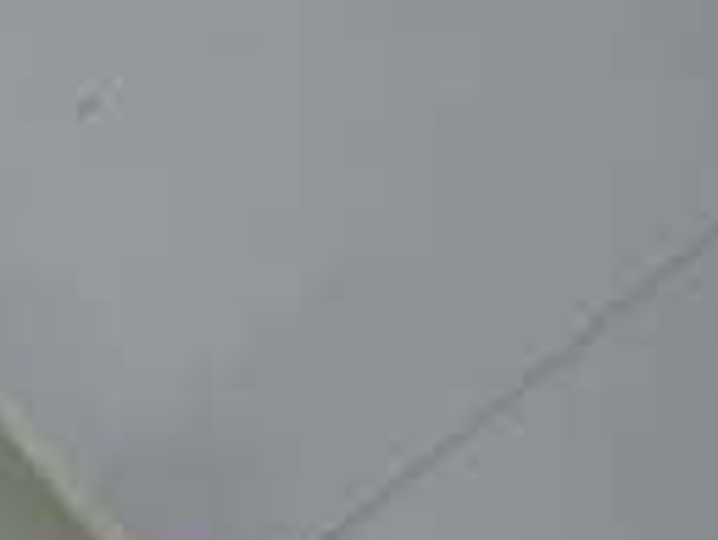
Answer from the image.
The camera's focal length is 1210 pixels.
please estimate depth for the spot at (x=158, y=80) The spot at (x=158, y=80) has a depth from the camera of 29.9 cm.
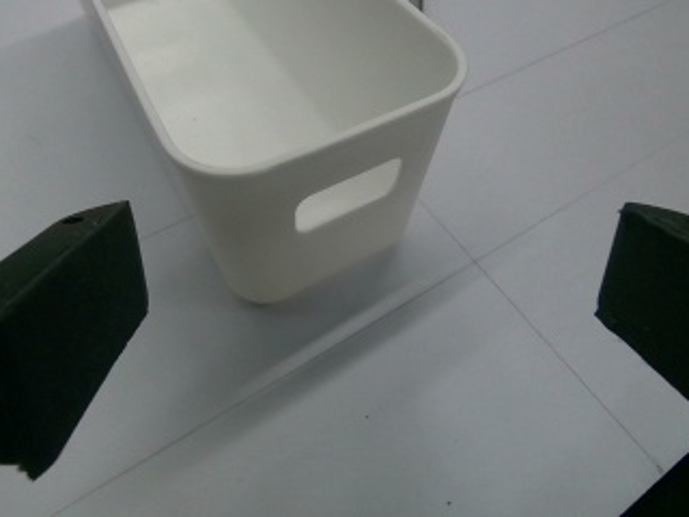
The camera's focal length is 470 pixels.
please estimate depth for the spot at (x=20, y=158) The spot at (x=20, y=158) has a depth from the camera of 23.8 cm.
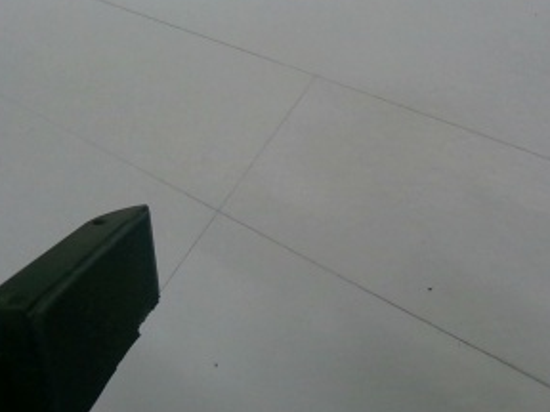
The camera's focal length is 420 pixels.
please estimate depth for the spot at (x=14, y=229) The spot at (x=14, y=229) has a depth from the camera of 22.6 cm.
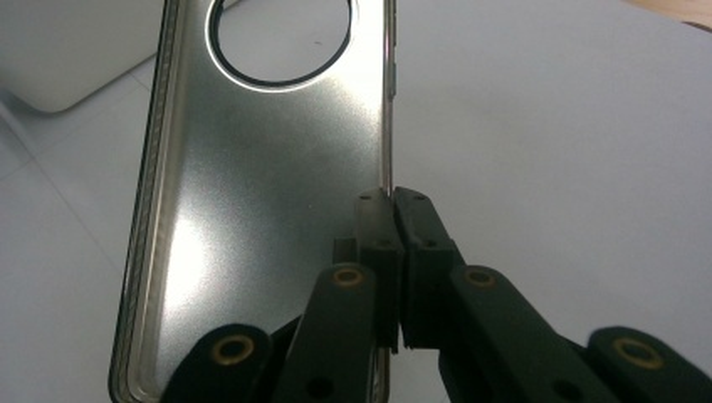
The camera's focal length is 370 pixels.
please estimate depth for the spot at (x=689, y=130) The spot at (x=689, y=130) has a depth from the camera of 22.3 cm.
